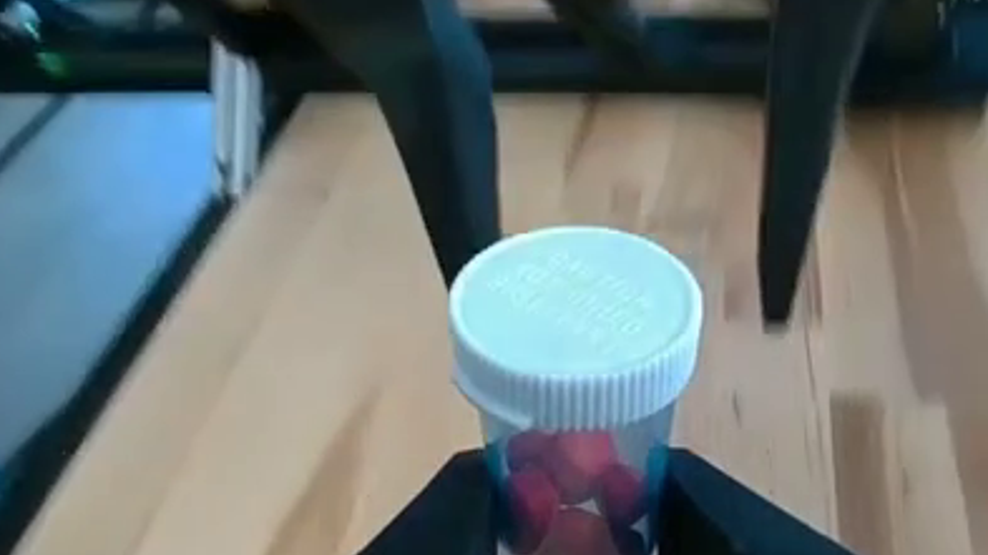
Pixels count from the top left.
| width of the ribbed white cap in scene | 2.5 centimetres. |
